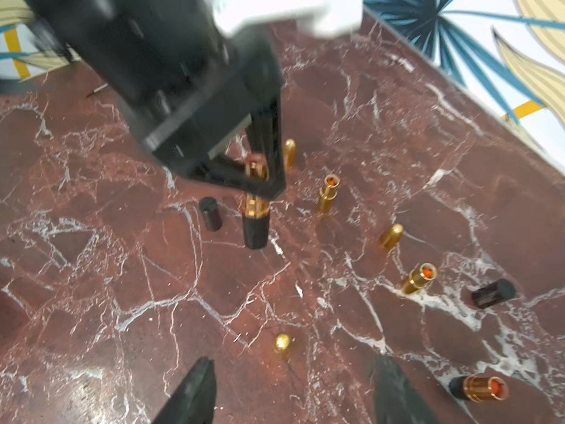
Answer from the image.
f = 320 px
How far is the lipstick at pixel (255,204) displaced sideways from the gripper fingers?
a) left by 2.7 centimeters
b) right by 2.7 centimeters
a)
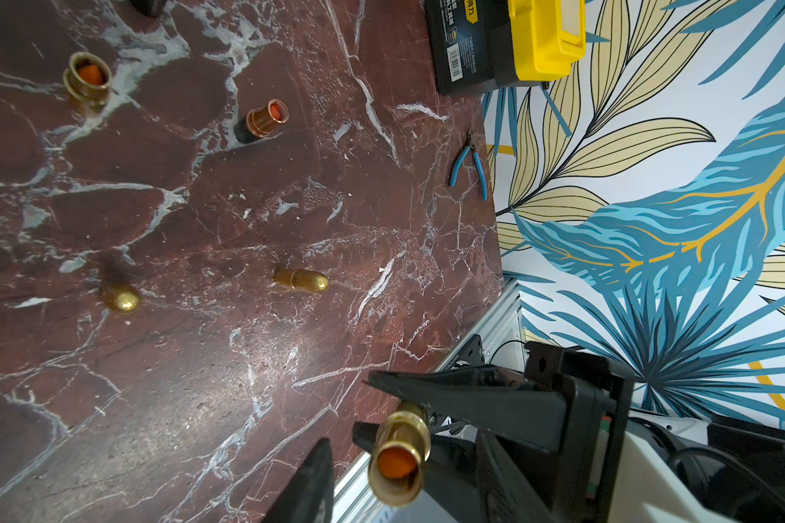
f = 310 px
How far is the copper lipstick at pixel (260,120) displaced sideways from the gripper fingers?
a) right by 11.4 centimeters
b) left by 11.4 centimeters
b)
